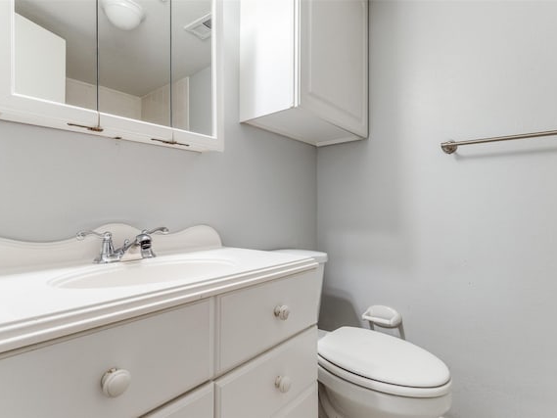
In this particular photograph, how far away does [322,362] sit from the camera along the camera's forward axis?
105 centimetres

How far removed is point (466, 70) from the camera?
1.23m

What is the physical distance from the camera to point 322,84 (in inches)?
46.0

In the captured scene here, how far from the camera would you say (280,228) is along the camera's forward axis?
4.74ft

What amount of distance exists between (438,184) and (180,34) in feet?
3.98

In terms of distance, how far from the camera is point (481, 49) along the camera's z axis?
1201mm

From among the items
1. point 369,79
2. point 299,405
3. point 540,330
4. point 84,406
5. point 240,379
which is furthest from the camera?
point 369,79

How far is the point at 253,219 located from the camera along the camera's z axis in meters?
1.30

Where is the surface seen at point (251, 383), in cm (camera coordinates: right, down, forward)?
(-6, 39, 66)

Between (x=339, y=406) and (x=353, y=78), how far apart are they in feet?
4.58

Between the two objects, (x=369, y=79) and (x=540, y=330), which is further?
(x=369, y=79)

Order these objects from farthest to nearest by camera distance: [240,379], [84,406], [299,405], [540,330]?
[540,330] → [299,405] → [240,379] → [84,406]

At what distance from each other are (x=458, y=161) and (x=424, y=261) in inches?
18.8

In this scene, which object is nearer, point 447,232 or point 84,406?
point 84,406

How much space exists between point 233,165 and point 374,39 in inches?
39.4

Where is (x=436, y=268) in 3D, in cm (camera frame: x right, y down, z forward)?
(72, 27, 130)

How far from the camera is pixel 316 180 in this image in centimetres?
170

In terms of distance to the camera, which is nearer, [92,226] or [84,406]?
[84,406]

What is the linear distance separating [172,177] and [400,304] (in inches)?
46.6

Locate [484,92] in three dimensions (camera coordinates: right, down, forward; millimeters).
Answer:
(868, -491, 1191)

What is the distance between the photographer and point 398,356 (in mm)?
1025

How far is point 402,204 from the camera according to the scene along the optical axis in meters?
1.39

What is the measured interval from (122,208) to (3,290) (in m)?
0.39
